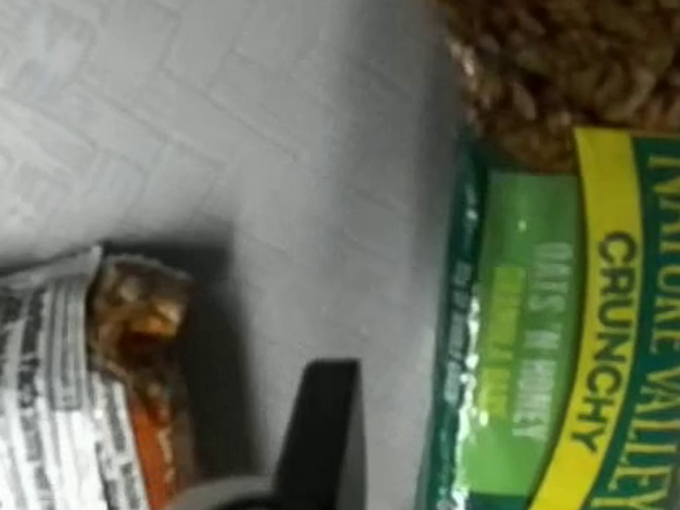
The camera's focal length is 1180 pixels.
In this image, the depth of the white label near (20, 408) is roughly 17 cm.
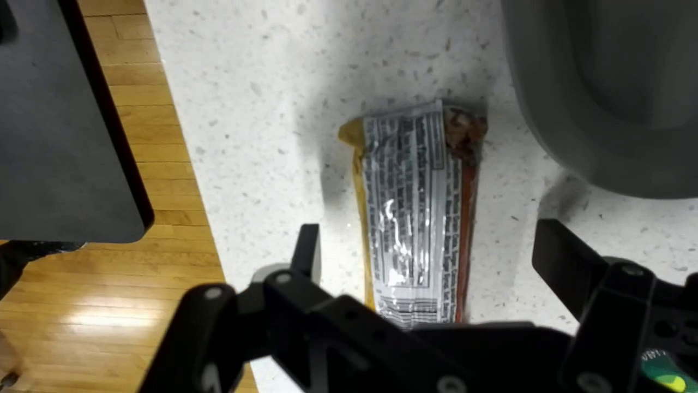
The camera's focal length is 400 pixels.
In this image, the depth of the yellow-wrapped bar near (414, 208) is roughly 14 cm.
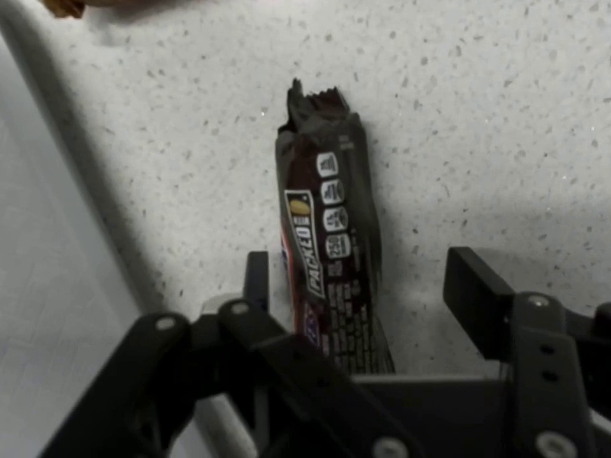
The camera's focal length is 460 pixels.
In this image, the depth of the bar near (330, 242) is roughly 15 cm.
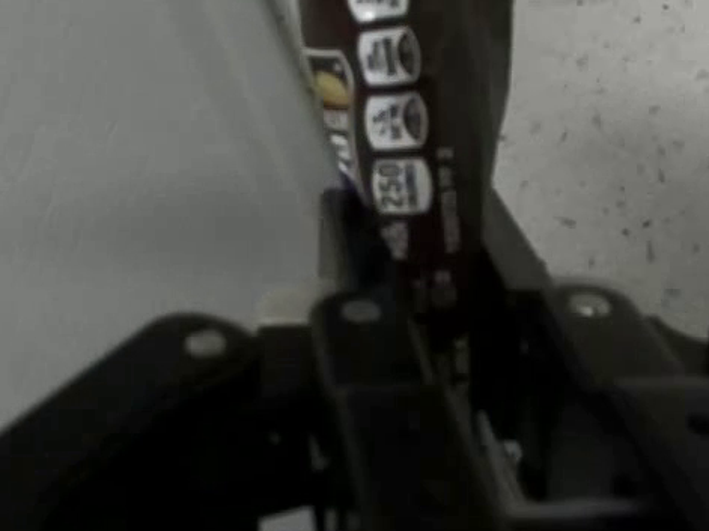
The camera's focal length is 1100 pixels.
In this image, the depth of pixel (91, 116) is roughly 24 cm.
